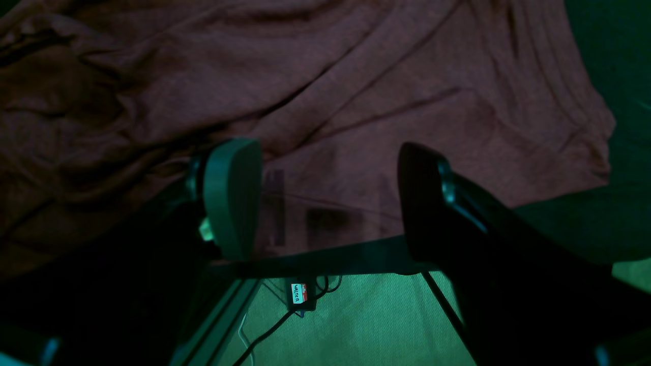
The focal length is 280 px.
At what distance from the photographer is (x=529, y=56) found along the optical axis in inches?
6.54

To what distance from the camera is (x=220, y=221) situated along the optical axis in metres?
0.08

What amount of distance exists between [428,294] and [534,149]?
0.91 metres

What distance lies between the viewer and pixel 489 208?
0.224 ft

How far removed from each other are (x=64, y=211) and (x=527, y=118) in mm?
312

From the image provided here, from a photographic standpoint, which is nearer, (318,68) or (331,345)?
(318,68)

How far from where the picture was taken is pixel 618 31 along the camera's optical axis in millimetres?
163

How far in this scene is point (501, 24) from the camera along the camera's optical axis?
6.46 inches

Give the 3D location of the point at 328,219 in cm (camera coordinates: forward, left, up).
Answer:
(18.7, -0.1, -2.4)

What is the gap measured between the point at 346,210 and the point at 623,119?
181 mm

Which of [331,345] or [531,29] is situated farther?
[331,345]

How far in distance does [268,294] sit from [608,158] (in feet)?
3.26

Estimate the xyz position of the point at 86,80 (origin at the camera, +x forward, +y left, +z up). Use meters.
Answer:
(0.176, 0.153, 0.066)

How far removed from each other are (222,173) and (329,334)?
1.09 metres

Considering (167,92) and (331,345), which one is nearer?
(167,92)

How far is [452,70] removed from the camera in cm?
16.8

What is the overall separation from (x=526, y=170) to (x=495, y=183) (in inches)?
0.79

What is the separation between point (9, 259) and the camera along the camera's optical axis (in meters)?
0.19

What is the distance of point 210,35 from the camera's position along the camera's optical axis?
6.75 inches

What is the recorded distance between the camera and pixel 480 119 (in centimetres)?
17.2

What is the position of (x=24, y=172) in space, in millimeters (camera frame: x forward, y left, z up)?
(187, 206, 8)
